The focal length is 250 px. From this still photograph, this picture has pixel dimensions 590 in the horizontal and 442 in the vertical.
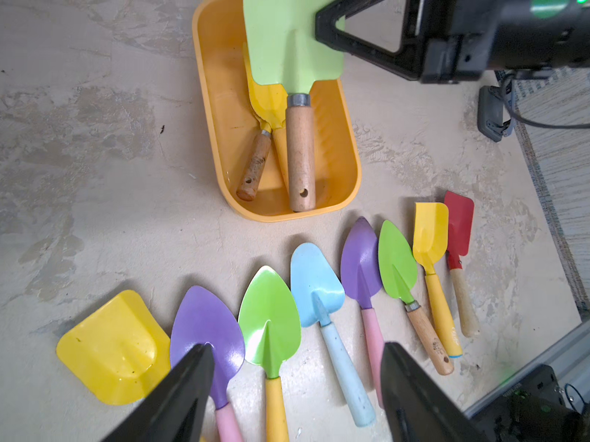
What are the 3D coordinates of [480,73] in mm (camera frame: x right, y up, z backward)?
(98, 74, -128)

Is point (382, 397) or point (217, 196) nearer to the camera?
point (382, 397)

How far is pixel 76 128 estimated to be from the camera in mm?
254

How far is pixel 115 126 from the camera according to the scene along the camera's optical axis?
266 mm

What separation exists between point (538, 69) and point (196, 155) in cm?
29.5

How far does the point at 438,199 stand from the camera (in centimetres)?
40.9

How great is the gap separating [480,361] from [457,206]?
22.5cm

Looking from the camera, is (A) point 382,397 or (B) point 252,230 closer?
(A) point 382,397

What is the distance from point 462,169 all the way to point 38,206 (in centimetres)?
58.6

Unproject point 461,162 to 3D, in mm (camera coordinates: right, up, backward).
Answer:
(302, 100, -443)

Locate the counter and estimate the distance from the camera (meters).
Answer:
(71, 133), 0.252 meters

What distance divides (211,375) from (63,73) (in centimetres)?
33.4

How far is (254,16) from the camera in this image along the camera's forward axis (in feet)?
0.56

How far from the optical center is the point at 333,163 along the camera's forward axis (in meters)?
0.33

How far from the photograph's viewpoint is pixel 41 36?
256 millimetres

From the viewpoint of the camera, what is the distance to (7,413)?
210mm

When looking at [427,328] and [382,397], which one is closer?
[382,397]

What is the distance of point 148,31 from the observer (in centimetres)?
29.4
